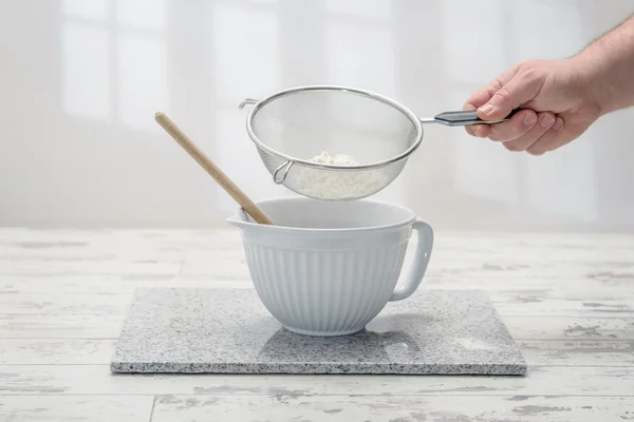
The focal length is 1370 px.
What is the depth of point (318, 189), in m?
1.407
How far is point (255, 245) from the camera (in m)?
1.382
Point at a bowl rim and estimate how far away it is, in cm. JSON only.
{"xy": [255, 226], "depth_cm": 136.8}
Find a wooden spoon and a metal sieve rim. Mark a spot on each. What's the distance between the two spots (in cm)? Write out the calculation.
Wooden spoon: pixel (212, 169), depth ≈ 142.4 cm
Metal sieve rim: pixel (348, 90), depth ≈ 155.1 cm
Difference across the image ≈ 17.2 cm
Depth difference = 155.1 − 142.4 = 12.7 cm
Straight-line distance = √(difference across the image² + depth difference²) = √(17.2² + 12.7²) = 21.4 cm
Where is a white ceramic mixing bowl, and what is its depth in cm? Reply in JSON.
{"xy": [332, 261], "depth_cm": 136.1}
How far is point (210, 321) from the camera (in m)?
1.447
